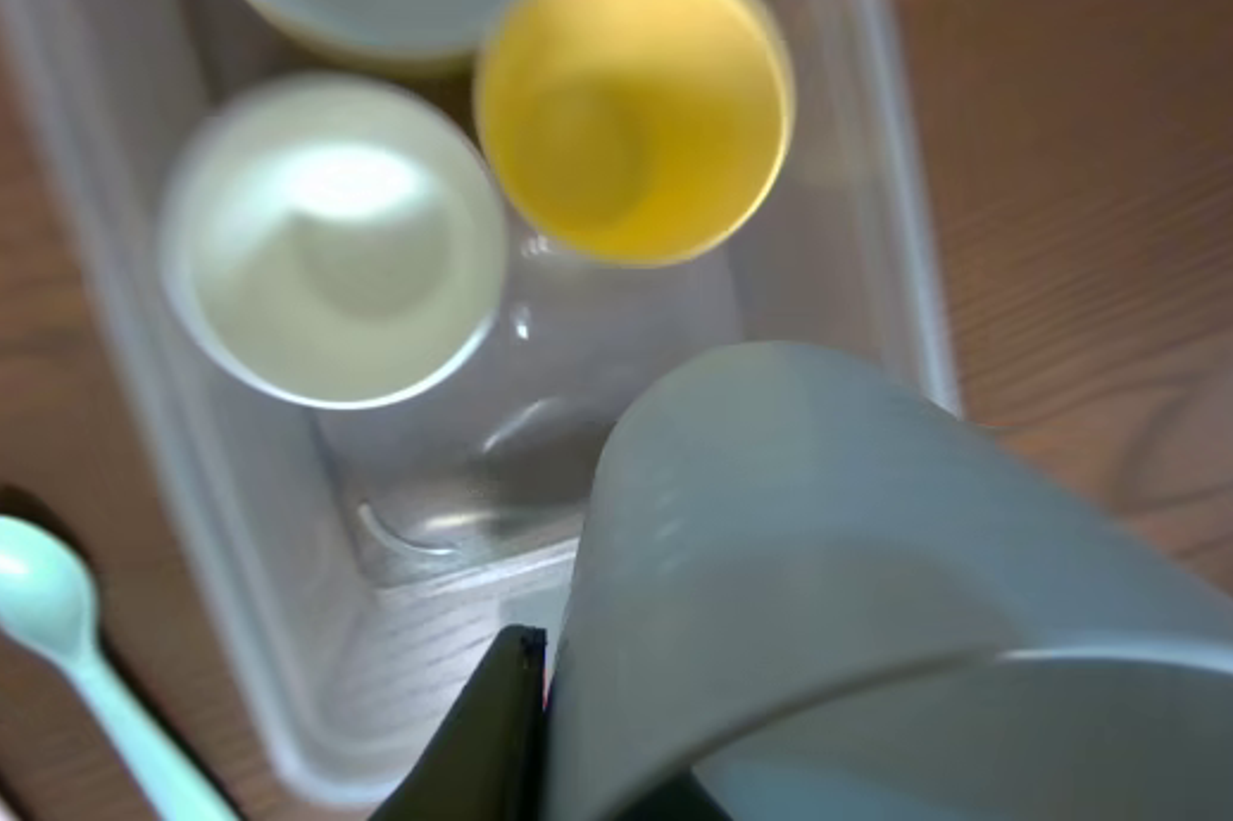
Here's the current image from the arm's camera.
1. Quick check: width of the white bowl @ (334,212)?
(a) 0.08 metres
(b) 0.04 metres
(a) 0.08 metres
2. What's the depth to the yellow bowl @ (620,24)?
(a) 0.08 metres
(b) 0.20 metres
(c) 0.32 metres
(d) 0.13 metres
(b) 0.20 metres
3. Report the point-to-point distance between the white bowl @ (334,212) and the yellow bowl @ (620,24).
(a) 0.13 metres
(b) 0.09 metres
(b) 0.09 metres
